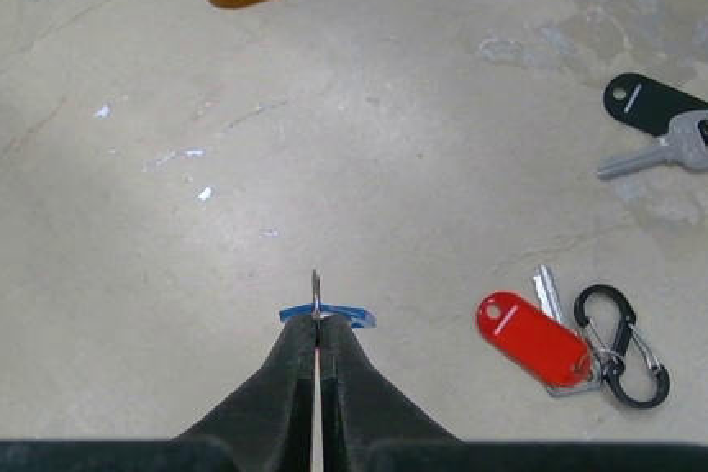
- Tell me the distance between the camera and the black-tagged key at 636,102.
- ~27.5 centimetres
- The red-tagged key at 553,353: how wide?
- ~2.2 centimetres
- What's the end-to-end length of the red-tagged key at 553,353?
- ~4.9 centimetres
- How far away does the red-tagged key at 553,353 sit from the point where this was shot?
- ~25.4 centimetres
